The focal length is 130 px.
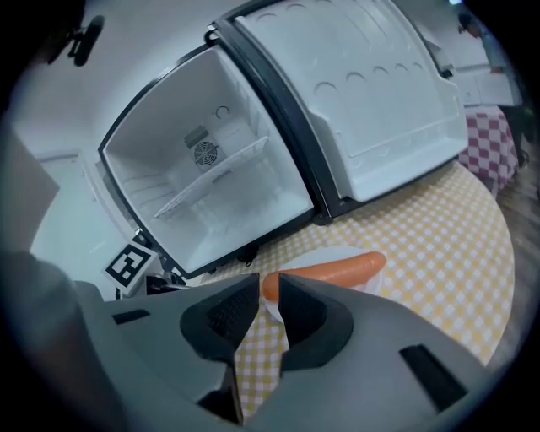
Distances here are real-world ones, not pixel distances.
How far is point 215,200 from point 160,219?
199 millimetres

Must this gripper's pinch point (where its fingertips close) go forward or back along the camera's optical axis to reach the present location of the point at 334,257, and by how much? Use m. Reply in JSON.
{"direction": "forward", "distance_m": 0.086}

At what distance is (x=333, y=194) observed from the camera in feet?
0.690

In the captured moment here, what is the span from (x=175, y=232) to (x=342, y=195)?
1.427 ft

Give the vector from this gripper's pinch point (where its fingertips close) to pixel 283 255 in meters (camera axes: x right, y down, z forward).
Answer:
(0.037, 0.038, 0.166)

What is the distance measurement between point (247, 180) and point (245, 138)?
14.2 cm

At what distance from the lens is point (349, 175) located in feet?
0.488

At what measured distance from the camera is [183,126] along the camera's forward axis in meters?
0.335

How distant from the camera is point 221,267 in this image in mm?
358

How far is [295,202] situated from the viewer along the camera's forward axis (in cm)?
31.6

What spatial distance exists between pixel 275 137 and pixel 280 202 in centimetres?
18.8

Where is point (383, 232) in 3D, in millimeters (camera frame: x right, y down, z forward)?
(191, 31, 173)

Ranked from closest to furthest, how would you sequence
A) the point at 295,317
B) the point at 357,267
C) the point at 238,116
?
1. the point at 295,317
2. the point at 357,267
3. the point at 238,116

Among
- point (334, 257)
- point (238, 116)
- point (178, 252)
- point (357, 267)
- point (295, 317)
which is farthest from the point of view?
point (238, 116)

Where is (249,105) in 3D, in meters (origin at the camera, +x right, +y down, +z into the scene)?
(-0.044, -0.231, 0.221)

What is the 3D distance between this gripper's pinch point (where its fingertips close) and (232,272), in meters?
0.247

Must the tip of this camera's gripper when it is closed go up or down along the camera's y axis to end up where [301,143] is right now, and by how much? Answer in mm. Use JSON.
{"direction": "up", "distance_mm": 162}

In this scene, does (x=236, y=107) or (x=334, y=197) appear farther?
(x=236, y=107)

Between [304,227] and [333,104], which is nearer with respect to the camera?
[333,104]

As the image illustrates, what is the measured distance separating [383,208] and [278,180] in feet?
1.055

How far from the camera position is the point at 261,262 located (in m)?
0.290

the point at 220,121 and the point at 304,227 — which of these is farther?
the point at 220,121

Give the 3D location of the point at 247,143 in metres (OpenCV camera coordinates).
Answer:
(-0.076, -0.237, 0.391)

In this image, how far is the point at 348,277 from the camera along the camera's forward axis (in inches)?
5.18

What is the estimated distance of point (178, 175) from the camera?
398 millimetres

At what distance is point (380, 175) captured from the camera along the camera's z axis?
17.2cm

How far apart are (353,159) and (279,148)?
0.138m
